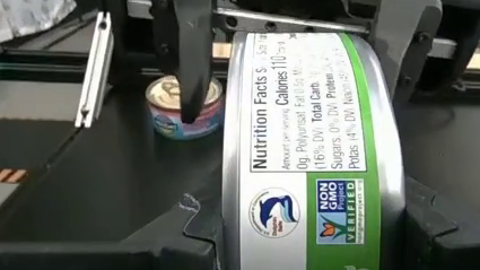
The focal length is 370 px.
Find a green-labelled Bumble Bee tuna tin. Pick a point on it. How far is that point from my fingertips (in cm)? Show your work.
Where the fingertips would meet: pixel (305, 168), depth ≈ 10.9 cm
Green-labelled Bumble Bee tuna tin: pixel (313, 197), depth ≈ 6.1 cm
Forward = object depth - fingertip depth = 6.1 - 10.9 = -4.8 cm
Right of the fingertips ≈ -0.3 cm
Down from the fingertips ≈ -0.3 cm
Straight-line distance = √(forward² + right² + down²) = √((-4.8)² + (-0.3)² + (-0.3)²) = 4.8 cm
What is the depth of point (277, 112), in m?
0.07
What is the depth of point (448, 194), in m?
0.35
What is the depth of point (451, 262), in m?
0.05
